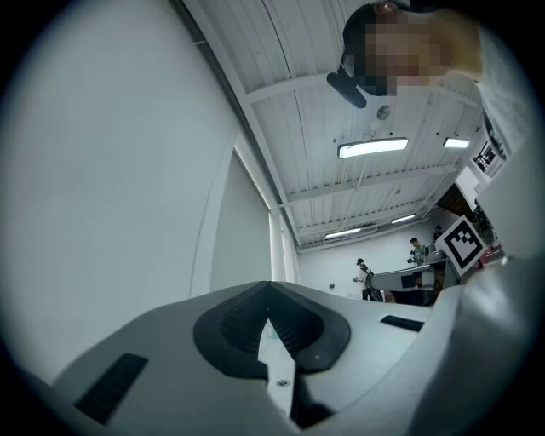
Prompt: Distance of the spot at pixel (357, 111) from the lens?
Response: 121.6 cm

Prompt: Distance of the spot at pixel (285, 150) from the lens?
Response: 177.3 cm

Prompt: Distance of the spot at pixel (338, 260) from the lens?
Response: 430.9 cm

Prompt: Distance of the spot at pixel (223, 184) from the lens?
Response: 72.3 cm

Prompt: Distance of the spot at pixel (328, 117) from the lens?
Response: 133.5 cm

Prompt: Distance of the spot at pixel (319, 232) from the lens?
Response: 394.1 cm

